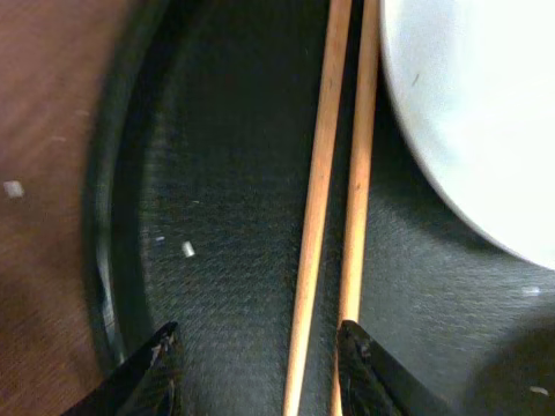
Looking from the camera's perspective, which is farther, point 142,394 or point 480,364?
point 480,364

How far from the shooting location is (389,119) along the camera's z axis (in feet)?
0.487

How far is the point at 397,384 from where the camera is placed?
0.210 ft

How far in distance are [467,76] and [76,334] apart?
184mm

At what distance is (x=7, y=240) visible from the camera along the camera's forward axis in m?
0.140

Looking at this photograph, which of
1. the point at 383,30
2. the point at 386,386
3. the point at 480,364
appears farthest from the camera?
the point at 480,364

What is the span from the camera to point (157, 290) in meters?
0.142

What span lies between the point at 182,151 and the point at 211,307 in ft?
0.202

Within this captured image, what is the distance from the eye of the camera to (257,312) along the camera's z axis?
0.148m

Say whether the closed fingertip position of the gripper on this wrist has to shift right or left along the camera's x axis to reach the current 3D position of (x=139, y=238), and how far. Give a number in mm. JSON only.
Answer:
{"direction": "left", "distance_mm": 47}

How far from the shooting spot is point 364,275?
15.2cm

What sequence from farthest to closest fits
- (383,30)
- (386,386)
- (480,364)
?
(480,364) > (383,30) > (386,386)

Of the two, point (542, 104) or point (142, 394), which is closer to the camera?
point (142, 394)

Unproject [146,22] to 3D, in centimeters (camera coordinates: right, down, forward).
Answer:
(-4.8, -6.8, 13.5)

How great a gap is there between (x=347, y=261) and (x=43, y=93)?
0.438 ft

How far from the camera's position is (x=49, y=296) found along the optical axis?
143mm

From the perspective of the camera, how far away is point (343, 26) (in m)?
0.141

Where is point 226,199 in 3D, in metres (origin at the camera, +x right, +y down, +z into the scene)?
(-0.020, -0.003, 0.144)

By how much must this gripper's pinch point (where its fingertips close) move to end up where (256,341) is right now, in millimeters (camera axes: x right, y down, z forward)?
(-4, 19, 54)

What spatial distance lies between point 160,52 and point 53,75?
43mm

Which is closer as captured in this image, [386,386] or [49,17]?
[386,386]

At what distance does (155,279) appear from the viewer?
14.2 cm

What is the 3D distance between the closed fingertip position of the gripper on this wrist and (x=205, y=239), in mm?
59

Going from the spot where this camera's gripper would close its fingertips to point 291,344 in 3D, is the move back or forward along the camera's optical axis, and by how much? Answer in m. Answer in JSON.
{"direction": "forward", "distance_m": 0.054}

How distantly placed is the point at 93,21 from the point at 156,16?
0.089ft

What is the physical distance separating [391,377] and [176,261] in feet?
0.321

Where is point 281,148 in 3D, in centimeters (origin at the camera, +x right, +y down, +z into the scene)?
(0.1, -2.3, 14.5)
